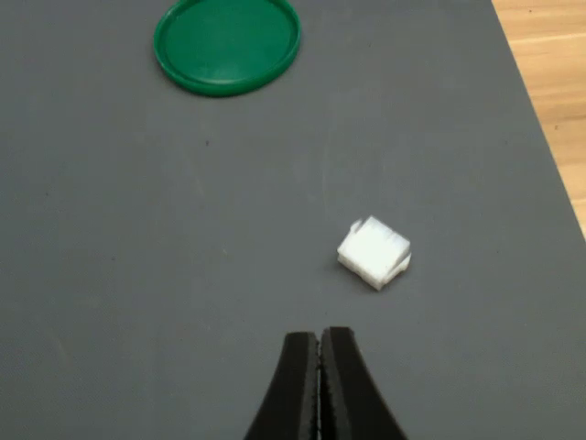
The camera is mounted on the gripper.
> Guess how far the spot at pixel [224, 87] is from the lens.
~0.316 meters
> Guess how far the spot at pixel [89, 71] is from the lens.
~0.337 meters
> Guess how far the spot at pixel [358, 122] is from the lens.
~0.304 meters
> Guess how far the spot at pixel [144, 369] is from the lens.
~0.244 meters
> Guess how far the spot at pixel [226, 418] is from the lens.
~0.231 meters
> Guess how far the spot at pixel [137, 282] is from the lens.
~0.265 meters
